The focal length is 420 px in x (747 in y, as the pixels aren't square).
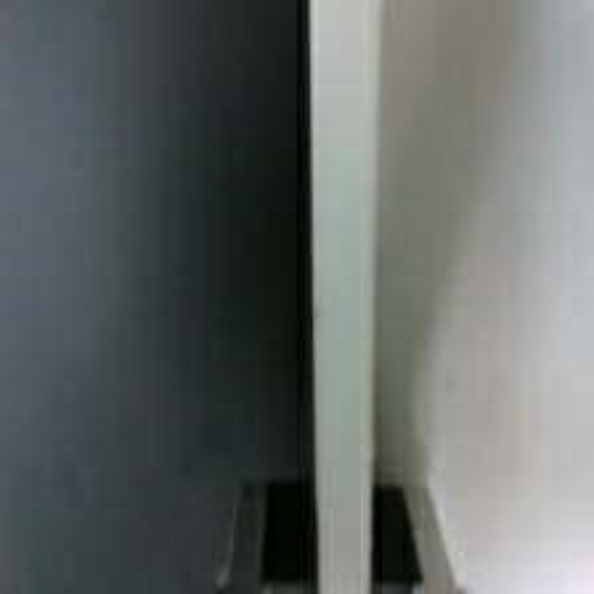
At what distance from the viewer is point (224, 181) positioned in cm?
9.3

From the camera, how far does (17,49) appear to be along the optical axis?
0.296 ft

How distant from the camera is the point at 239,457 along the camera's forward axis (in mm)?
106

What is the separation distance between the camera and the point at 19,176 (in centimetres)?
9.7

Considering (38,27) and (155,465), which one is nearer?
(38,27)

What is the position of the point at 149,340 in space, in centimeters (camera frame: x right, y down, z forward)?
(-3.7, 0.7, 10.2)

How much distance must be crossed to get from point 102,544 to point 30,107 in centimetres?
6.6

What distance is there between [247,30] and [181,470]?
64mm

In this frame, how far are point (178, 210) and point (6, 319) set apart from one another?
49mm

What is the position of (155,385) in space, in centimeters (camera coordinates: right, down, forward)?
(-3.6, 1.3, 10.4)

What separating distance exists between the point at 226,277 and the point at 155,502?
1.66 inches

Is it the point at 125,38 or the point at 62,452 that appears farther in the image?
the point at 62,452

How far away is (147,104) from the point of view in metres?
0.090

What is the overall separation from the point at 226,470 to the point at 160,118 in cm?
5.1

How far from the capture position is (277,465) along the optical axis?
106mm

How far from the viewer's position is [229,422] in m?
0.104

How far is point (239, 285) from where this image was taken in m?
0.097

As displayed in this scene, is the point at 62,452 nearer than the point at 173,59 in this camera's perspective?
No

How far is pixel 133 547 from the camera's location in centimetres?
11.5

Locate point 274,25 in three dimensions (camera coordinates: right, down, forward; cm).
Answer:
(-0.5, -3.1, 8.5)

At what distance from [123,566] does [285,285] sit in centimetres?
6.6
